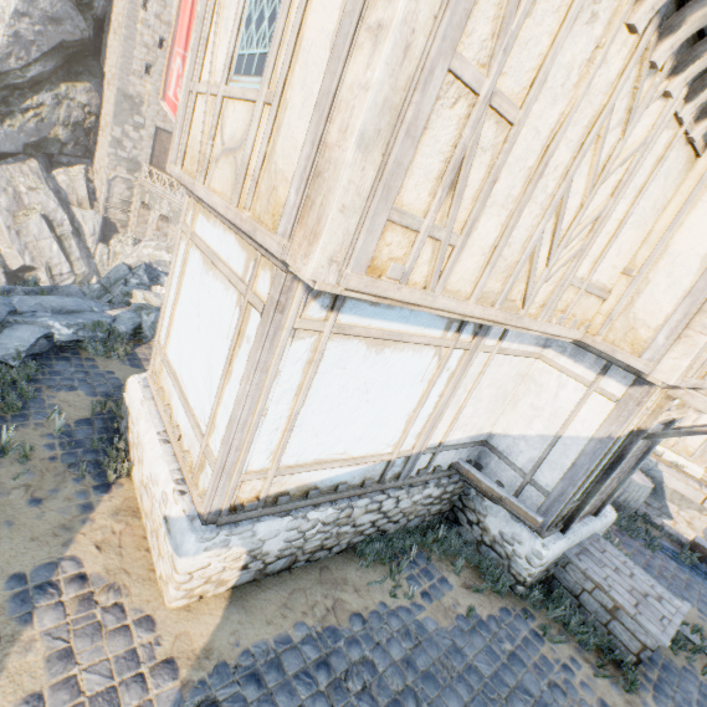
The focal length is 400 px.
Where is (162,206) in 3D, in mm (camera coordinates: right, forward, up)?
(-14200, 29163, 10797)

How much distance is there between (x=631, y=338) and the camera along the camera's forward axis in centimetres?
522

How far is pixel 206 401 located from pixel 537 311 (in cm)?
387

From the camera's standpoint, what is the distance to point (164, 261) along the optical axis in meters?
13.9

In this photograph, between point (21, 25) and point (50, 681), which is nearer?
point (50, 681)

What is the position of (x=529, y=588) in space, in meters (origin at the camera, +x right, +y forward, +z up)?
(2.87, 6.50, -3.84)

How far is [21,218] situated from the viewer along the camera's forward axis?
970 inches

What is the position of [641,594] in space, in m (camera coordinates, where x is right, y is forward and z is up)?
(4.65, 6.52, -3.91)

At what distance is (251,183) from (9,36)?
30.6 m

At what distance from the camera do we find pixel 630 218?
4.74 m

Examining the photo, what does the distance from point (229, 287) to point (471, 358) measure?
10.7ft

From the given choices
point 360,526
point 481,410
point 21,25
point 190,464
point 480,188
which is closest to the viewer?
point 480,188

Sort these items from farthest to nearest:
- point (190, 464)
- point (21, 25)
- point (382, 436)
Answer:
point (21, 25)
point (382, 436)
point (190, 464)

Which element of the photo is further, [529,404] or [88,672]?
[529,404]

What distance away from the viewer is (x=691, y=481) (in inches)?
587

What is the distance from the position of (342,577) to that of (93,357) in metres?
6.36

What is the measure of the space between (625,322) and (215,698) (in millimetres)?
6286

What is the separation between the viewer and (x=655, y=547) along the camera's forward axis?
9501 mm

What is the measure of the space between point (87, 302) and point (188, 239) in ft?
19.6

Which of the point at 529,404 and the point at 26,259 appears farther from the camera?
the point at 26,259

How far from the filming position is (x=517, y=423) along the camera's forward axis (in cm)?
682

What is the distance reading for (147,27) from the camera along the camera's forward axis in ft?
87.6

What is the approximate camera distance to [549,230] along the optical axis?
3.95 meters
